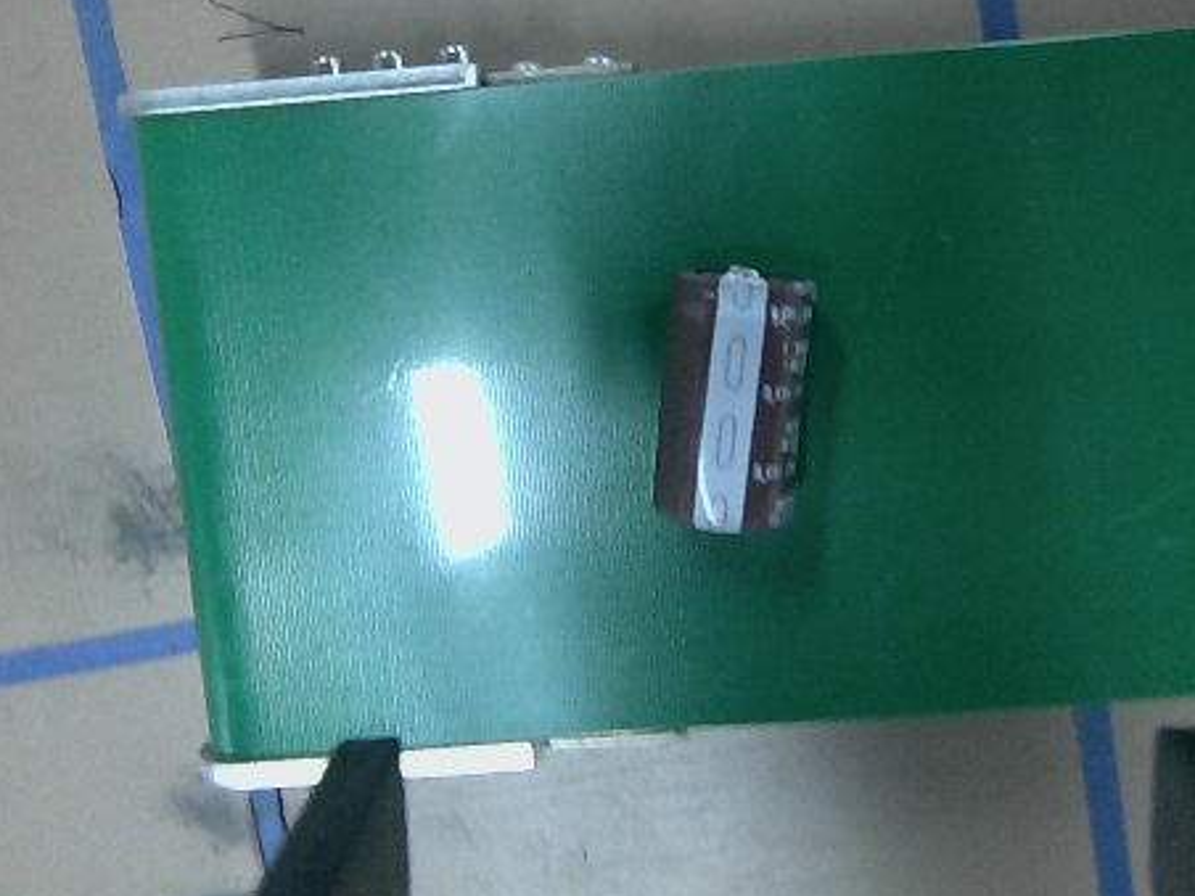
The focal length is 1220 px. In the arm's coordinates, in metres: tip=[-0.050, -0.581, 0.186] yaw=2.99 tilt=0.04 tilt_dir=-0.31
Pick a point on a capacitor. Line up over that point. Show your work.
Capacitor: at (728, 450)
Going straight down, the gripper lands at: (749, 525)
Offset right in the picture ≈ -0.004 m
Offset up in the picture ≈ 0.022 m
Picture right, in the arm's axes = (cos(yaw), sin(yaw)) = (cos(2.99), sin(2.99)) = (-0.989, 0.151)
Picture up, in the arm's axes = (-sin(yaw), cos(yaw)) = (-0.151, -0.989)
Move = offset right * picture right + offset up * picture up = -0.004 * (-0.989, 0.151) + 0.022 * (-0.151, -0.989) = (0.001, -0.022) m
Goal = tip + move = (-0.050, -0.581) + (0.001, -0.022) = (-0.049, -0.603) m
Length of the move = sqrt(0.001^2 + (-0.022)^2) = 0.022 m
Lined up before the move (within 0.02 m)? 0.022 >= 0.02, so no
